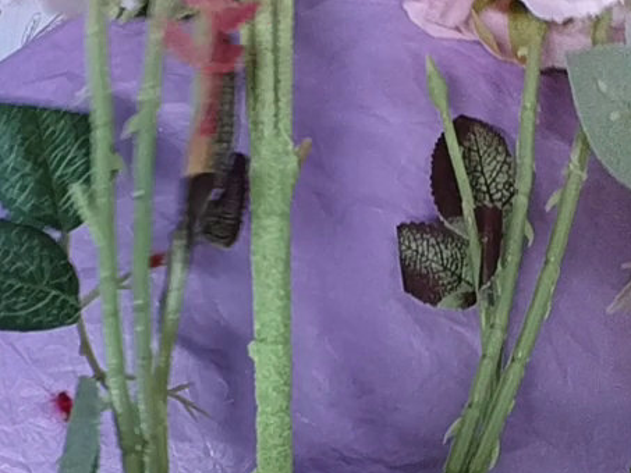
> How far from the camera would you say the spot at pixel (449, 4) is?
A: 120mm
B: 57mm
A
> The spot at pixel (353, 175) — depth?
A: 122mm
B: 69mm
A
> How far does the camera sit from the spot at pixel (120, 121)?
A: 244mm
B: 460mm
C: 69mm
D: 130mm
D
